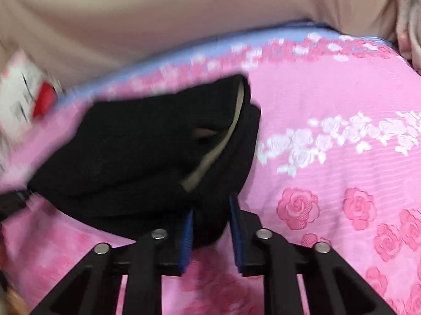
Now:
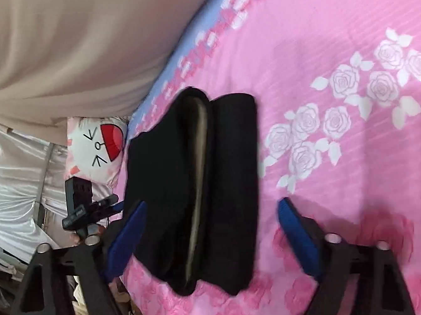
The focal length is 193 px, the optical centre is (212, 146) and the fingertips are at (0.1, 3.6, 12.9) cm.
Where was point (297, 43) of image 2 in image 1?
[300, 97]
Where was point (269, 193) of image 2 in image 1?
[270, 175]
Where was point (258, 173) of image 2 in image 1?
[258, 161]
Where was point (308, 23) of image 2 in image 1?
[310, 90]
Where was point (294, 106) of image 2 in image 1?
[294, 127]
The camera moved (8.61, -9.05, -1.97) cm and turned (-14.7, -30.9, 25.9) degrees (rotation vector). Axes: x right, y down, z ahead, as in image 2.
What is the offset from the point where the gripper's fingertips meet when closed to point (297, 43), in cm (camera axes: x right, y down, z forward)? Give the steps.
Match in image 1: (300, 97)
Lens distortion: large, but it has little effect on this depth
With the camera's turn undone = (300, 97) rotated by (14.7, 30.9, -25.9) degrees = (444, -109)
Shift in y = -109 - 43 = -152 px
Pixels from centre = -109 - 146 = -255 px
Depth = (focal length * move down - pixels from centre * move ahead) / shift = (193 * (-9.05) - (-255) * (-1.97)) / (-152) = (-1746.65 - 502.35) / (-152) = -2249 / (-152) = 14.8 cm
Right of the camera ≈ 7.9 cm
Down from the camera ≈ -9.6 cm
From the fingertips = (right, down, depth) - fingertips = (7.9, -9.6, 14.8) - (0.1, 3.6, 12.9) = (7.8, -13.2, 1.9) cm
Would the fingertips close on that exact spot? no
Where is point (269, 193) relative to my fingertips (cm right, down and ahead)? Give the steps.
Match in image 1: (270, 175)
Lens distortion: small
With the camera's turn undone = (270, 175) rotated by (14.7, 30.9, -25.9) degrees = (420, 55)
Shift in x = 420 - 269 = 151 px
Pixels from centre = 420 - 212 = 208 px
Depth = (focal length * move right - pixels from centre * move ahead) / shift = (193 * 8.61 - 208 * (-1.97)) / 151 = (1661.73 - (-409.76)) / 151 = 2071.49 / 151 = 13.7 cm
Right of the camera ≈ 4.3 cm
Down from the camera ≈ 3.5 cm
From the fingertips = (right, down, depth) - fingertips = (4.3, 3.5, 13.7) - (0.1, 3.6, 12.9) = (4.2, -0.1, 0.8) cm
Would the fingertips close on that exact spot? maybe
